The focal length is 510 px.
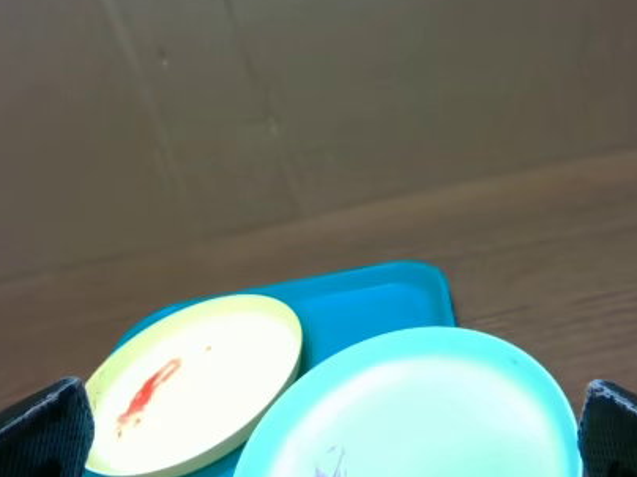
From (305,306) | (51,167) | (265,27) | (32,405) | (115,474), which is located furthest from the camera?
(51,167)

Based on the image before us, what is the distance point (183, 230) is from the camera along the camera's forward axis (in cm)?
70.5

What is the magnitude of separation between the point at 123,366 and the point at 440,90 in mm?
432

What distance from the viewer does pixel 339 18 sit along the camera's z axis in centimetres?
55.2

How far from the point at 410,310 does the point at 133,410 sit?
0.23 m

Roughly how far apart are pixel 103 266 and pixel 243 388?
41.4 centimetres

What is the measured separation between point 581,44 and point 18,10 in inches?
25.28

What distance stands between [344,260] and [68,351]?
11.83 inches

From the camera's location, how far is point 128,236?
72.3 centimetres

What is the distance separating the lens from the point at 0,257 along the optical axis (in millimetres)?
774

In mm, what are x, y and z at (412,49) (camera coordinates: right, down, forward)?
(104, -210, 555)

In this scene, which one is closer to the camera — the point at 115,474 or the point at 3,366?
the point at 115,474

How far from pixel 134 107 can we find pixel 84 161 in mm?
111

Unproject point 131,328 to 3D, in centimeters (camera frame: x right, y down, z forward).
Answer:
(-19.5, 9.4, 54.5)

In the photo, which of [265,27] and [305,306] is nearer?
[305,306]

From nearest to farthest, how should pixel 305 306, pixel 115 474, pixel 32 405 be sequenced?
pixel 32 405 → pixel 115 474 → pixel 305 306

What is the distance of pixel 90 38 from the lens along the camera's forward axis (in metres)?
0.60

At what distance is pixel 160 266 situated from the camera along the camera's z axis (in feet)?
2.18

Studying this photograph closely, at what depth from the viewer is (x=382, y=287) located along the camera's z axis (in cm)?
46.1

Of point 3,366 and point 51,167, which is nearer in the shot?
point 3,366

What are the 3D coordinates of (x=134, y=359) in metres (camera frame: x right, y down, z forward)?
(-0.162, 0.107, 0.459)

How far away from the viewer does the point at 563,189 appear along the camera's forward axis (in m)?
0.53

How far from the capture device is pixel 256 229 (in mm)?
683
